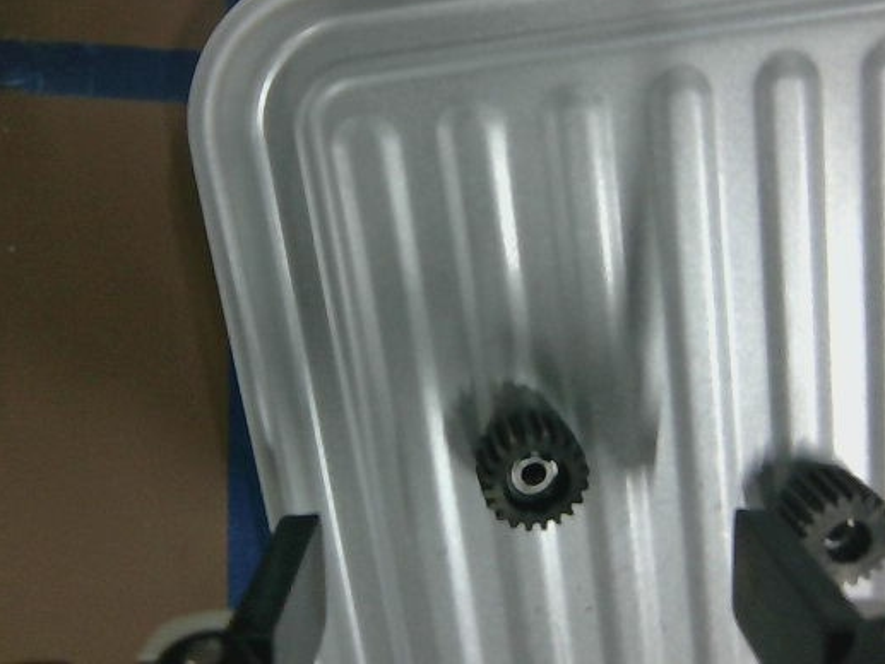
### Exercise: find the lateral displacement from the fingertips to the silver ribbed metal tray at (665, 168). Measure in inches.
Right: 1.1 in.

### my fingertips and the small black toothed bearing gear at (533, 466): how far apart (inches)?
Approximately 0.6 in.

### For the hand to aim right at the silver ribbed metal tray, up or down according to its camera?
Up.

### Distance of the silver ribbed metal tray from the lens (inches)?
Approximately 6.1 in.

